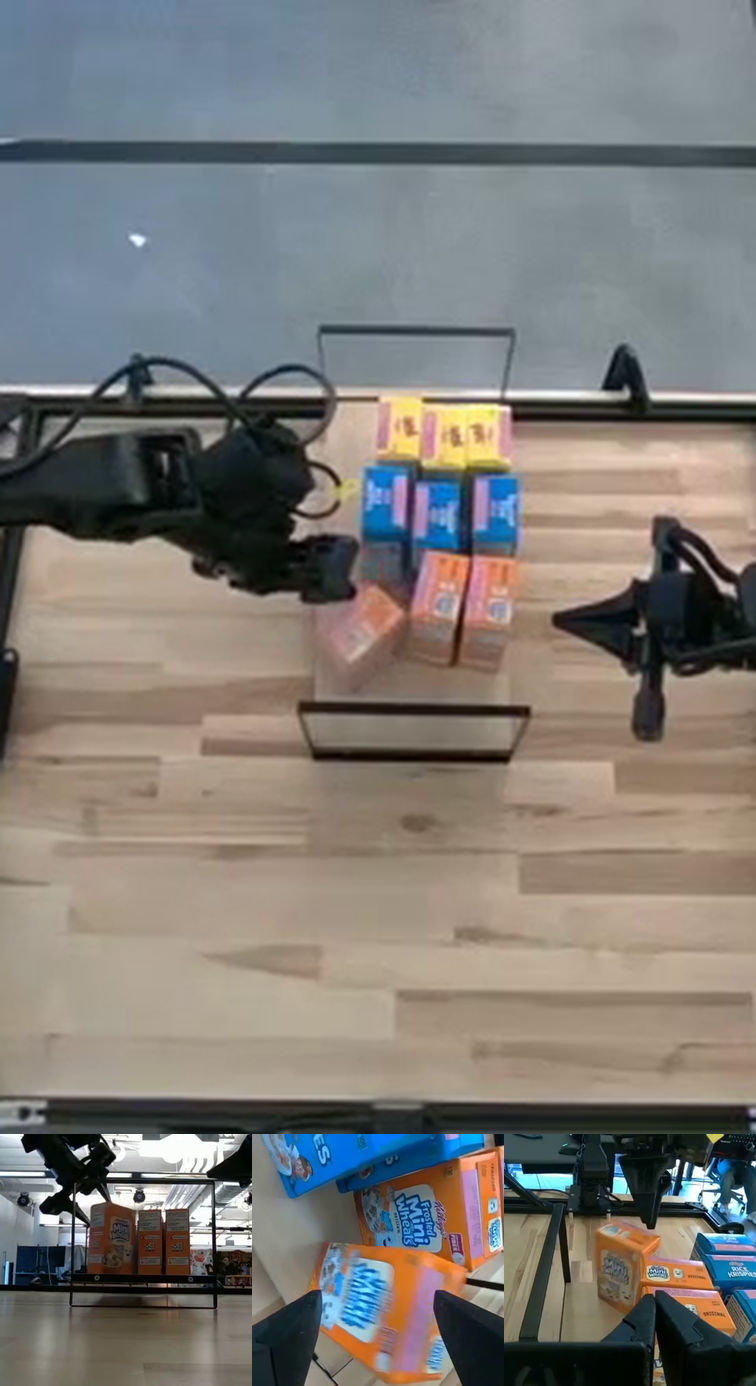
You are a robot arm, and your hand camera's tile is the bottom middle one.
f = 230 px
Give me the fingertip distance to the box at pixel (379, 1308). (in cm) Leave out the unit. Answer: 3.5
